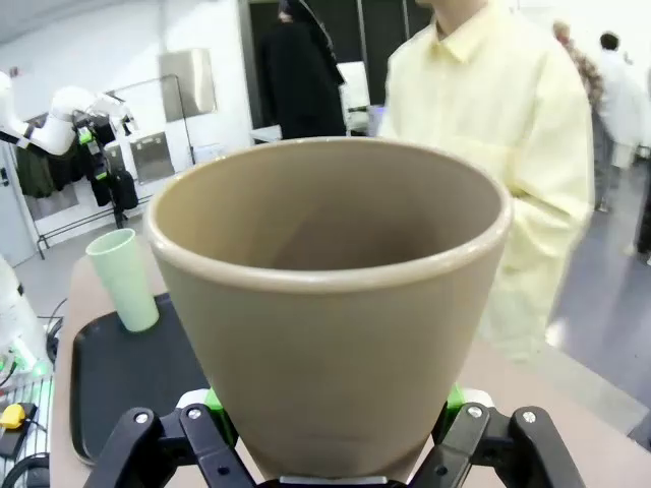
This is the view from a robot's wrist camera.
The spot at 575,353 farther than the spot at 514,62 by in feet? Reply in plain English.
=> My estimate is 3.2 ft.
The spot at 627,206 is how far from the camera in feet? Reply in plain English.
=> Approximately 9.1 ft.
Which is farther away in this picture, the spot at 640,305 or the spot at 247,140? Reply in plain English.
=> The spot at 247,140 is deeper.
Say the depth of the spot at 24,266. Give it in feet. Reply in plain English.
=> It's 9.9 ft away.
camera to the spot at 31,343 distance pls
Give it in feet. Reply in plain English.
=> 2.2 ft, roughly.
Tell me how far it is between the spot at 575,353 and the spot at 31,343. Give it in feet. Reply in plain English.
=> Roughly 6.9 ft in a straight line.
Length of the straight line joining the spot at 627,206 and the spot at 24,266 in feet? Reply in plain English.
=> Roughly 20.7 ft.
